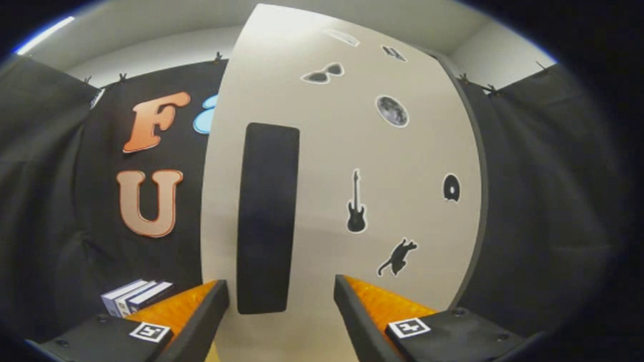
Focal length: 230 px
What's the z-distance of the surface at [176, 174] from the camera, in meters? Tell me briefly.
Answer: The estimated depth of the surface at [176, 174] from the camera is 0.749 meters.
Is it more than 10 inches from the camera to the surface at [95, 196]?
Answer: Yes.
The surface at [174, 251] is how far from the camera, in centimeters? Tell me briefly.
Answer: In this image, the depth of the surface at [174, 251] is roughly 69.3 centimeters.
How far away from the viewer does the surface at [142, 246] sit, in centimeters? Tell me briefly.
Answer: The surface at [142, 246] is at a depth of 66.6 centimeters.
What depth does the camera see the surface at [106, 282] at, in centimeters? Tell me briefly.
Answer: Seen from the camera, the surface at [106, 282] lies at a depth of 57.3 centimeters.
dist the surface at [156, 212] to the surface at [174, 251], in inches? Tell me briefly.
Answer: The distance of the surface at [156, 212] from the surface at [174, 251] is about 7.3 inches.
